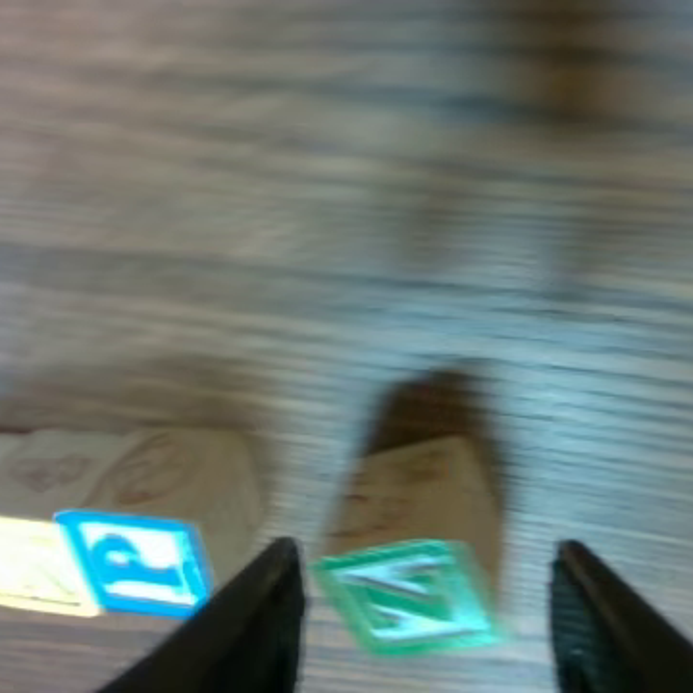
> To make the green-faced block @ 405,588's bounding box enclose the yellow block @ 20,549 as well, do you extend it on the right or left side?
left
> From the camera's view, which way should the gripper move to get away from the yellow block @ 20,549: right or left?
right
